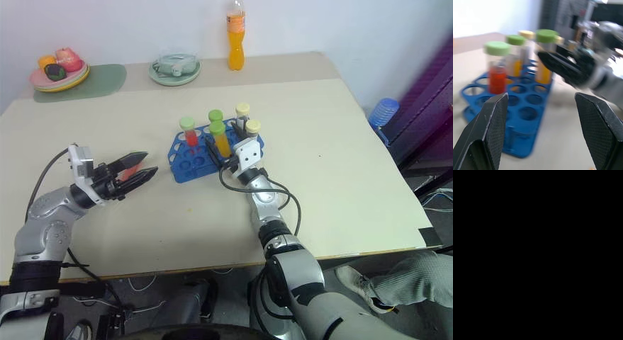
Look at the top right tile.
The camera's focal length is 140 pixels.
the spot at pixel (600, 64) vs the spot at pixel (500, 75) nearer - The spot at pixel (500, 75).
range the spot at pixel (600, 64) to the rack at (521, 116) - 15.6 cm.
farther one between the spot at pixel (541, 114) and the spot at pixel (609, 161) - The spot at pixel (541, 114).
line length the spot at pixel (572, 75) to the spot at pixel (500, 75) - 11.4 cm.
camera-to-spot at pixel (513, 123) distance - 16.8 cm.
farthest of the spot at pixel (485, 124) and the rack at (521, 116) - The rack at (521, 116).
